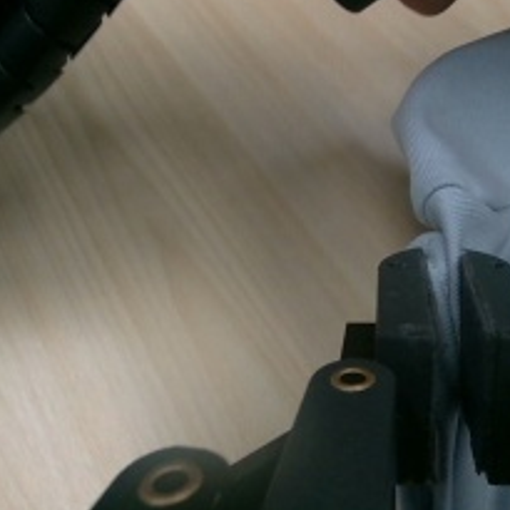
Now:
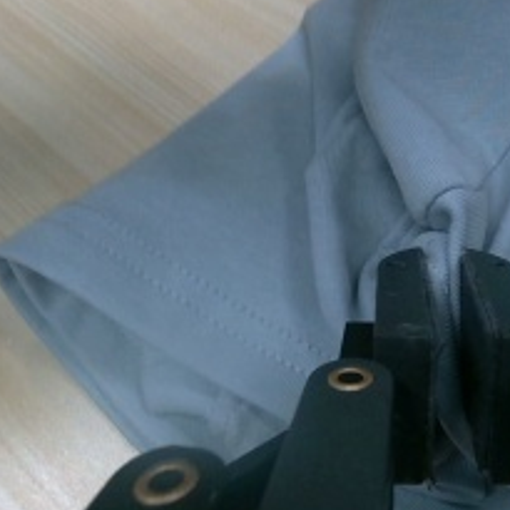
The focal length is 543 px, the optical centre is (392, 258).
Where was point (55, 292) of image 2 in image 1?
hidden
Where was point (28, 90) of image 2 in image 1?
[297, 171]
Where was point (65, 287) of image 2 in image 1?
hidden
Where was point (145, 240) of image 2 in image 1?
hidden
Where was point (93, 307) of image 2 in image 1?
hidden
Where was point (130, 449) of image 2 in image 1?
out of view
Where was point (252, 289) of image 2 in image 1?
out of view
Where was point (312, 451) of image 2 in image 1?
on the gripper
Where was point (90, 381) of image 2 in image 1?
out of view
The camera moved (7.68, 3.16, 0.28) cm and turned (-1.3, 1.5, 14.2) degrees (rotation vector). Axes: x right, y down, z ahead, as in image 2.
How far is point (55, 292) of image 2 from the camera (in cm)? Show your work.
In image 1: hidden, so can't triangulate
Depth by eye ≈ 12.5 cm
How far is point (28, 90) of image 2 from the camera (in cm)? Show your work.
In image 1: (297, 171)
Lens distortion: small
Without the rotation = (297, 171) rotated by (1.3, -1.5, -14.2) degrees = (262, 186)
Parallax in x = 262 − 28 = 234 px
Pixels from centre = 262 − 392 = -130 px
Depth = (focal length × move right − pixels from centre × move ahead) / parallax = (543 × 7.68 − (-130) × 0.28) / 234 = (4170.24 − (-36.4)) / 234 = 4206.64 / 234 = 18.0 cm
